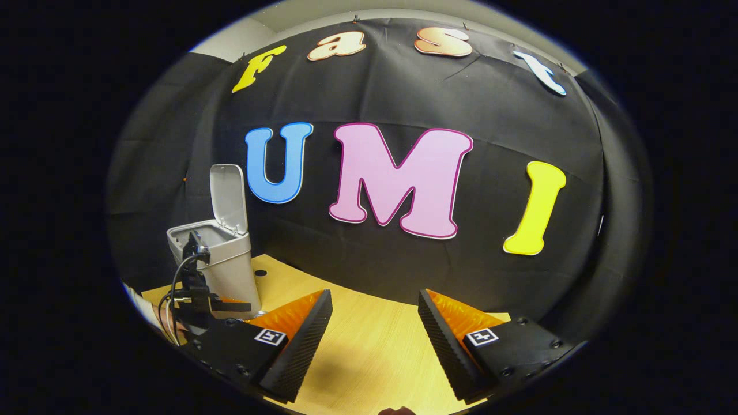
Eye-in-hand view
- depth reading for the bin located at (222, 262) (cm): 33.1
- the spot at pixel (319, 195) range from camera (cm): 55.4
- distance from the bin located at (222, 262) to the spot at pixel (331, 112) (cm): 56.7
